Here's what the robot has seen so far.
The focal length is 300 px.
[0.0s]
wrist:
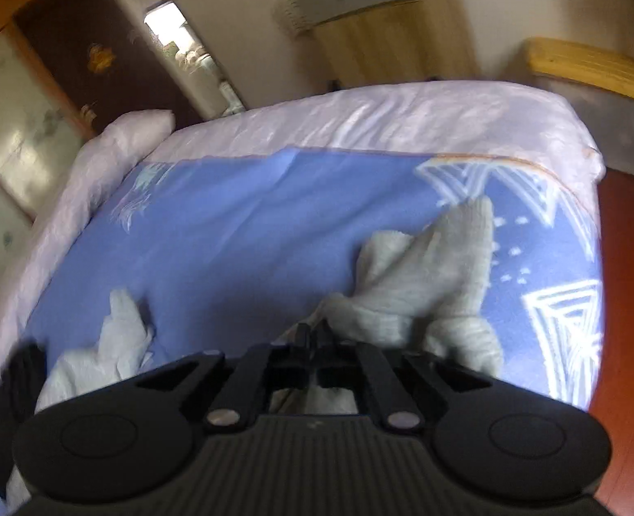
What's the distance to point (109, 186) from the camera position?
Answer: I'd estimate 64.8 cm.
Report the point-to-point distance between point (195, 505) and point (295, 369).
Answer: Roughly 5.5 cm.
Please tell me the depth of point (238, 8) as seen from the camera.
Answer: Around 108.3 cm.
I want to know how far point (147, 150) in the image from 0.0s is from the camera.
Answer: 69.7 cm from the camera.
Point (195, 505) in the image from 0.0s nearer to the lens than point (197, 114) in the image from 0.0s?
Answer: Yes.
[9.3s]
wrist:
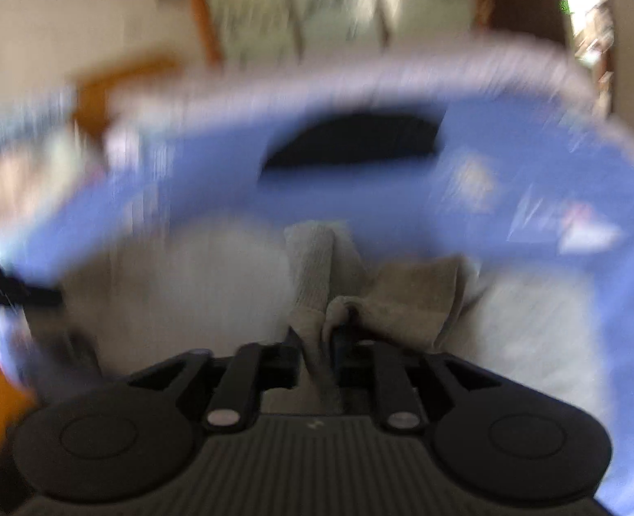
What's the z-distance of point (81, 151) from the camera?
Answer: Close to 74.0 cm.
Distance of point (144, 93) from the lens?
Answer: It's 112.2 cm away.
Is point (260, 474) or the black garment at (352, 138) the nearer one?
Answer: Point (260, 474) sits closer.
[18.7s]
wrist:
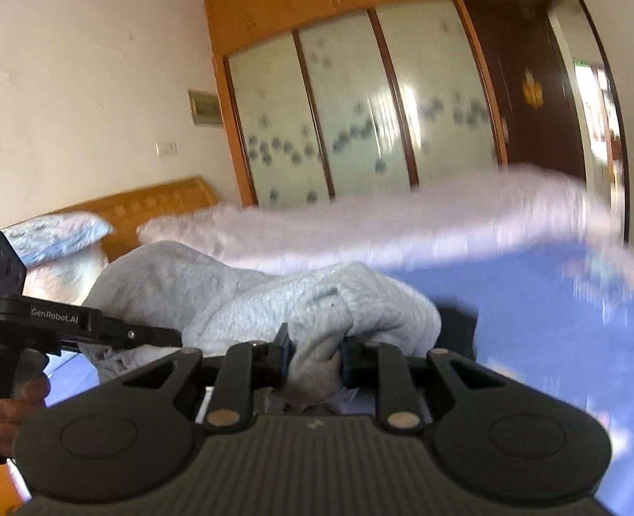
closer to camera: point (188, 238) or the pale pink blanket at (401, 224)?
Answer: the pale pink blanket at (401, 224)
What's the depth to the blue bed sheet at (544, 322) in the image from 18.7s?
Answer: Maybe 44.7 cm.
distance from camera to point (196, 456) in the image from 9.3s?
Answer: Approximately 4.7 cm.
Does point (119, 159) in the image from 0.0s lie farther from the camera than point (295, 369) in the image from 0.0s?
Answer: Yes.
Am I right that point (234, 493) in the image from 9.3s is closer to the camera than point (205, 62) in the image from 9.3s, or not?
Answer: Yes.
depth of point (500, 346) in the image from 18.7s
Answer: Maybe 44.0 cm.
